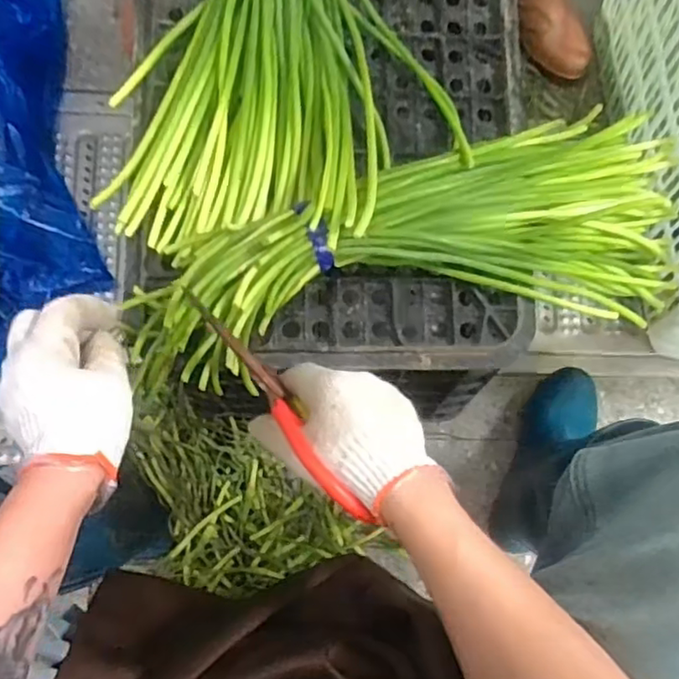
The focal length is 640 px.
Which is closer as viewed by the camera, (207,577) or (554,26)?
(207,577)

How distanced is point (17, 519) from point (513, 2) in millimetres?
588

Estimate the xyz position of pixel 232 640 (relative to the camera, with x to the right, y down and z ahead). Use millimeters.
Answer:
(-73, 209, 423)

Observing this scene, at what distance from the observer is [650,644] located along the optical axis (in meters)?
0.31

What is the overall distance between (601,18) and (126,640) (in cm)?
92.8

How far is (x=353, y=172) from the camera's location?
1.669 feet

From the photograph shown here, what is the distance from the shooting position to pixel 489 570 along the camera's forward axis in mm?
329

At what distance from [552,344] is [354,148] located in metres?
0.42

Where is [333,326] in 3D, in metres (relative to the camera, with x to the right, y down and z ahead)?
(-0.003, -0.007, 0.536)

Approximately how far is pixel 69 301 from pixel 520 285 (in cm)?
34.5

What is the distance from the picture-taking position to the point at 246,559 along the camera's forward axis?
2.272ft

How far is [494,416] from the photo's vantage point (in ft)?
2.56

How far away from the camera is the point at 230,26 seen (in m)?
0.57

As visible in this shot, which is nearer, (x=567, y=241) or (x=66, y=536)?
(x=66, y=536)

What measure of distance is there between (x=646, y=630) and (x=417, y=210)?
1.083 feet

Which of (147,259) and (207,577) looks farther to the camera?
(207,577)

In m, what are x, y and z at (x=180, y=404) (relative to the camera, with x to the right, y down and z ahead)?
(-0.178, 0.079, 0.740)

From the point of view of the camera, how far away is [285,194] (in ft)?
1.79

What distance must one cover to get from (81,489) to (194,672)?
0.14 meters

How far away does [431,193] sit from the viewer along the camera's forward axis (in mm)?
499

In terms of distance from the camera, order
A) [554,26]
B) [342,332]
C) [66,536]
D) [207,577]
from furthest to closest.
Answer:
[554,26], [207,577], [342,332], [66,536]

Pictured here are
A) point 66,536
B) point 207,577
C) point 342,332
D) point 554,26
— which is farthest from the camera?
point 554,26

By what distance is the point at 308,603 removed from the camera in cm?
54.3
